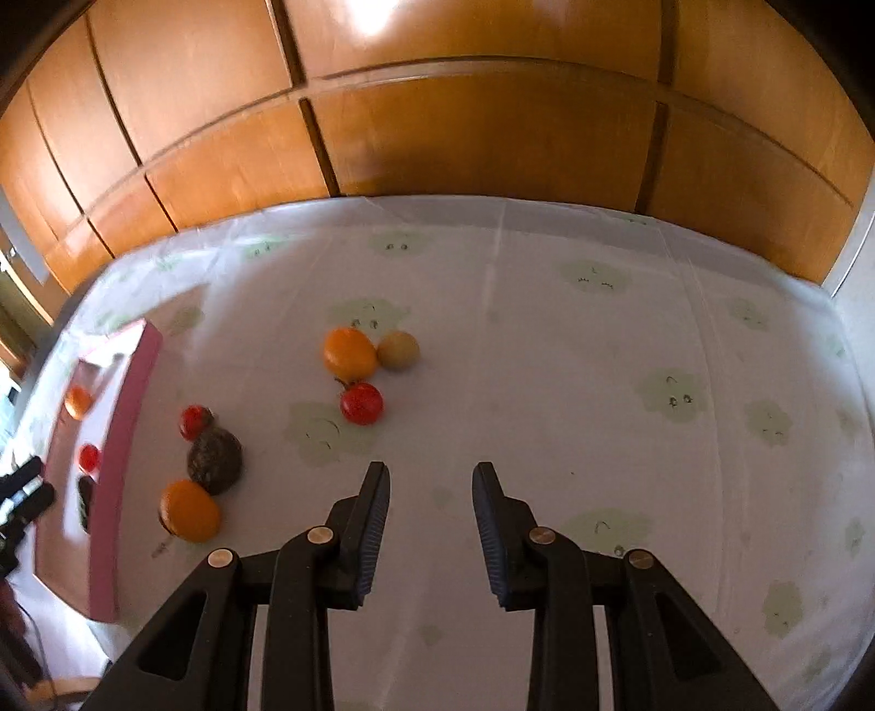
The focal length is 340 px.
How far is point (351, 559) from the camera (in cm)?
7.0
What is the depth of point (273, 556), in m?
0.07
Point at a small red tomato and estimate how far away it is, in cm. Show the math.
Pixel: (361, 403)
Endpoints: (346, 388), (377, 419)
Size in pixels = sqrt((377 - 346)**2 + (419 - 388)**2) = 44 px
True size ~ 2.6 cm
Distance = focal length * true size / size in pixels = 340 * 2.6 / 44 = 20.1 cm
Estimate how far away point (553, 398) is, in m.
0.20
